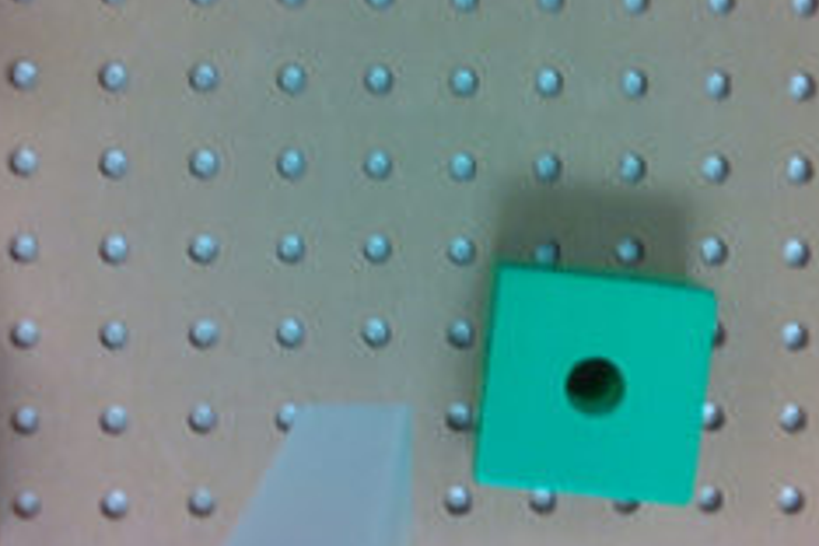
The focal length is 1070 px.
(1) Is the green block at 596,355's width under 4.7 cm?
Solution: no
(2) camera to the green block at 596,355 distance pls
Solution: 11.4 in
